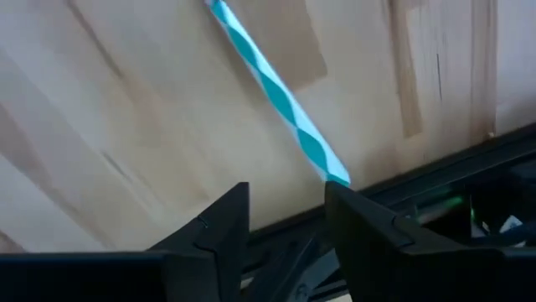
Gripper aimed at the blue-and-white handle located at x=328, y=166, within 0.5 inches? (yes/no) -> No
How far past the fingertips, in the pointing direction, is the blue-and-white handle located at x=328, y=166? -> About 0.052 metres
